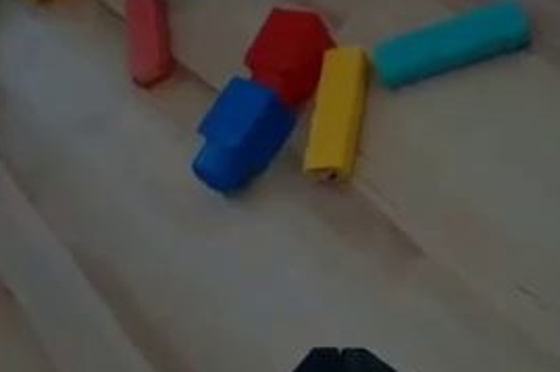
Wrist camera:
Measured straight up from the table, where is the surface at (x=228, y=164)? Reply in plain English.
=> Relative to the table, the height of the surface at (x=228, y=164) is 0.023 m.
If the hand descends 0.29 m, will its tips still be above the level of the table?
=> No
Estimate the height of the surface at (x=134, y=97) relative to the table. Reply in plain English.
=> The surface at (x=134, y=97) is 0.000 m above the table.
